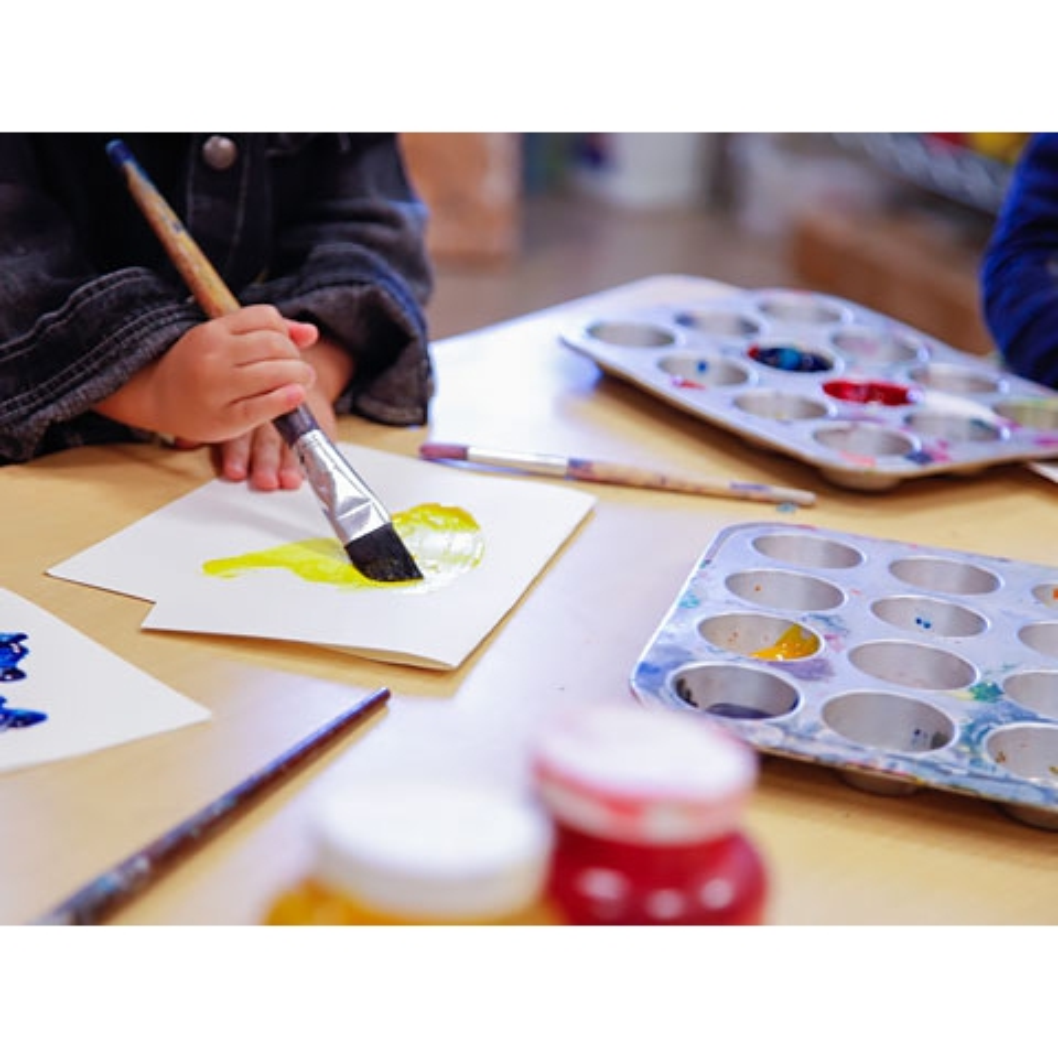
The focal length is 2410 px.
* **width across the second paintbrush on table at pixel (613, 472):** 1.1 centimetres.
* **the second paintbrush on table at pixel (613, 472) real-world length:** 22.9 centimetres.
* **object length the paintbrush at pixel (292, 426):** 27.6 centimetres.
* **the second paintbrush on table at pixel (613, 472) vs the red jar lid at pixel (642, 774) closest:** The red jar lid.
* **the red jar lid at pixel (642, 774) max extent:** 6.8 centimetres.
